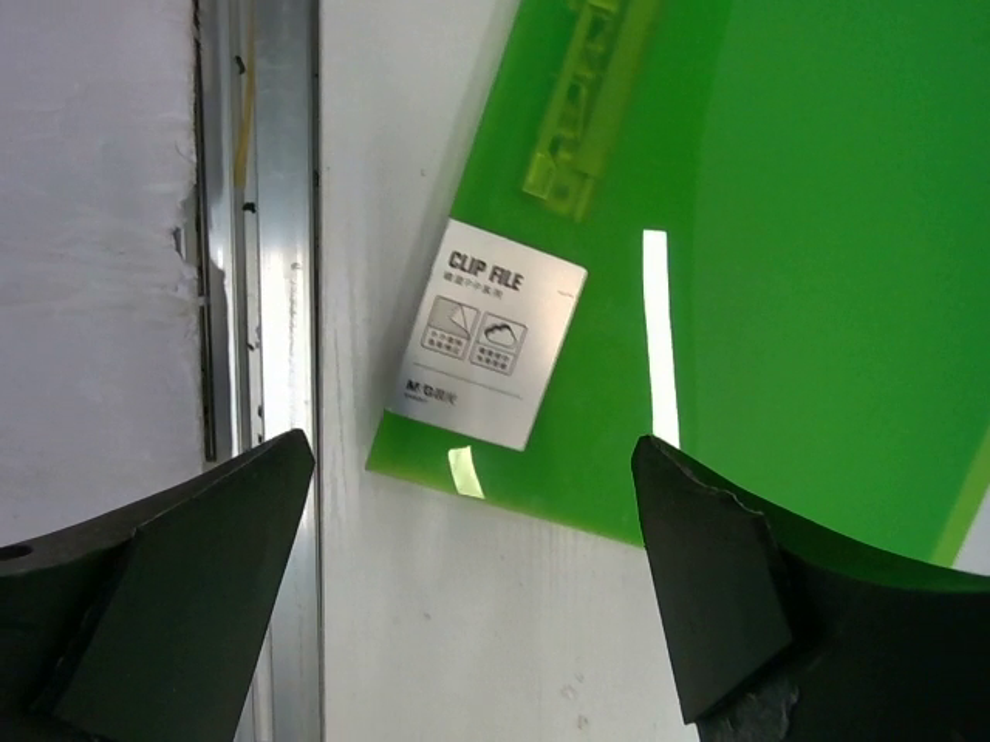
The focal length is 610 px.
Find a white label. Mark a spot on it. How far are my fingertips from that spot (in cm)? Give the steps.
Where the fingertips would meet: at (469, 447), depth ~ 14.9 cm
White label: at (500, 297), depth ~ 21.3 cm
Ahead = object depth - fingertip depth = 21.3 - 14.9 = 6.4 cm
Right of the fingertips ~ 0.8 cm
Down from the fingertips ~ -4.6 cm
Straight-line distance = sqrt(ahead**2 + right**2 + down**2) = sqrt(6.4**2 + 0.8**2 + (-4.6)**2) = 7.9 cm
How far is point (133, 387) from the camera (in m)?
0.217
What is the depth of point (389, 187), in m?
0.218
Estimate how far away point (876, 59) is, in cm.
22.2
